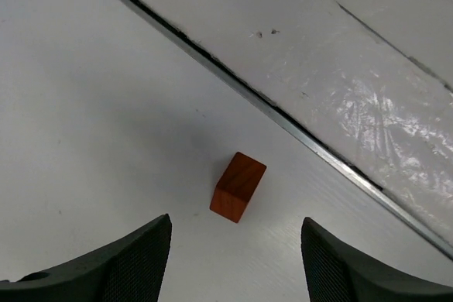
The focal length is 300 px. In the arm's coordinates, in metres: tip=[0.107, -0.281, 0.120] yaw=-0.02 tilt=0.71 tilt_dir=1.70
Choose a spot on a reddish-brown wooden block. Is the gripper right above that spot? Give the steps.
Reddish-brown wooden block: at (240, 180)
Where the gripper would land: (255, 187)
Error right in the image ≈ -0.013 m
Error up in the image ≈ 0.005 m
Image right, in the arm's axes = (cos(yaw), sin(yaw)) = (cos(-0.02), sin(-0.02)) = (1.000, -0.020)
Image up, in the arm's axes = (-sin(yaw), cos(yaw)) = (0.020, 1.000)
Move = error right × image right + error up × image up = -0.013 × (1.000, -0.020) + 0.005 × (0.020, 1.000) = (-0.013, 0.005) m
Goal = tip + move = (0.107, -0.281) + (-0.013, 0.005) = (0.094, -0.276) m
Length of the move = √((-0.013)² + 0.005²) = 0.014 m
Lined up (within 0.02 m)? 0.014 < 0.02, so yes
